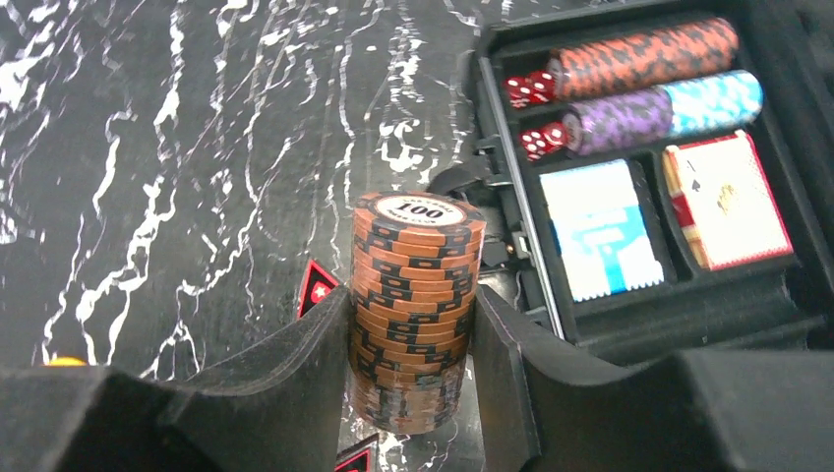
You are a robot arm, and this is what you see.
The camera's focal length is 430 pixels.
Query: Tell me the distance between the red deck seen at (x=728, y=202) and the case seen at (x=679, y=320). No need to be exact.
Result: Roughly 9 centimetres.
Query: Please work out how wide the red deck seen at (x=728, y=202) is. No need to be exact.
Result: Roughly 7 centimetres.
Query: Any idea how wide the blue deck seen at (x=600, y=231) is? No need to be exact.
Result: Roughly 7 centimetres.
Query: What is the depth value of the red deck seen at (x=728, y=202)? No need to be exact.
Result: Roughly 30 centimetres.
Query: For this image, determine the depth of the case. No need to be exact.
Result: Roughly 31 centimetres.
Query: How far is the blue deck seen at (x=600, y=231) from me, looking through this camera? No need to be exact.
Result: Roughly 30 centimetres.
